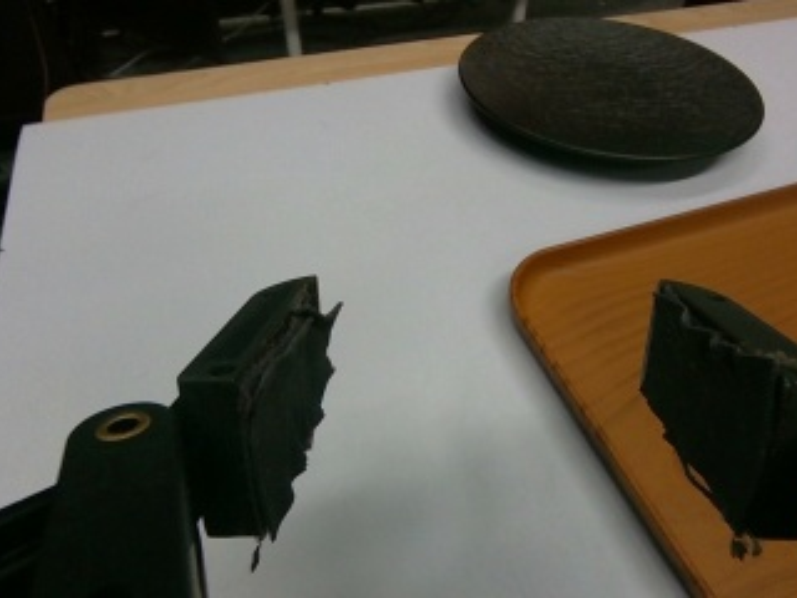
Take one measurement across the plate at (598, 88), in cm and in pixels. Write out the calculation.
Physical size: about 20.6 cm
Edge pixels: (458, 65), (763, 116)
Size in the image = sqrt((763 - 458)^2 + (116 - 65)^2) = 309 px
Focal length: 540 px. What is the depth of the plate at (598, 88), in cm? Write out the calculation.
Distance from the camera = focal length * physical size / size in the image = 540 * 20.6 / 309 = 36.0 cm
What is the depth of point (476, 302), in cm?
26.1
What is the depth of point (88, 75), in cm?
150.3
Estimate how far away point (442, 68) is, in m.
0.43
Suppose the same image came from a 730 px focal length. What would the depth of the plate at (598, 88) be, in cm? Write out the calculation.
Distance from the camera = focal length * physical size / size in the image = 730 * 20.6 / 309 = 48.7 cm
